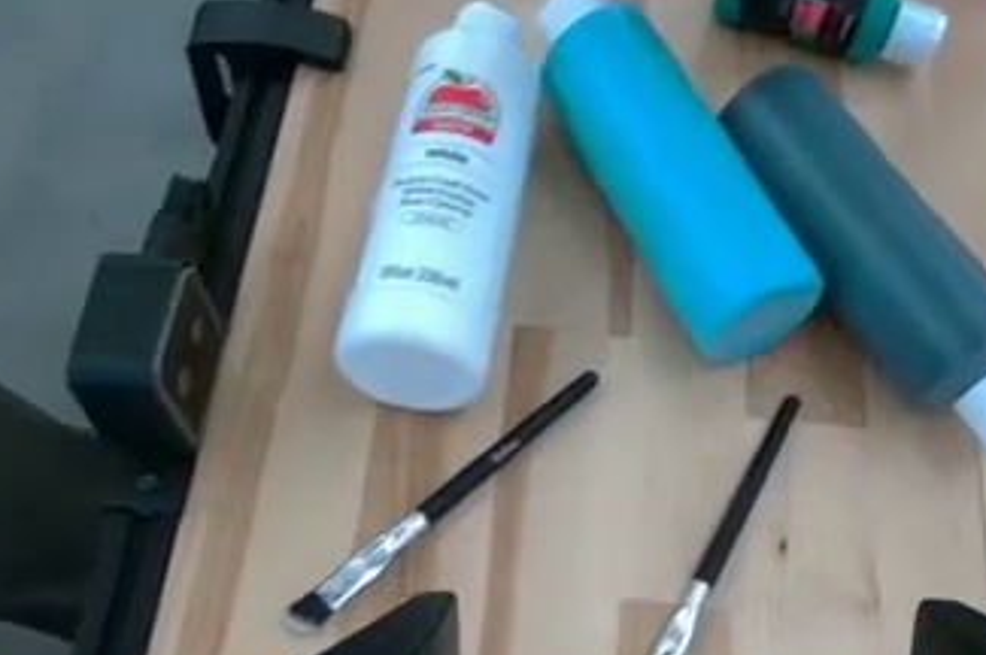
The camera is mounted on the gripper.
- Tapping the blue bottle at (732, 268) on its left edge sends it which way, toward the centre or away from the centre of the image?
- away from the centre
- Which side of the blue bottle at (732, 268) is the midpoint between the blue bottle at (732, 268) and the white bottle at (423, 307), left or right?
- left
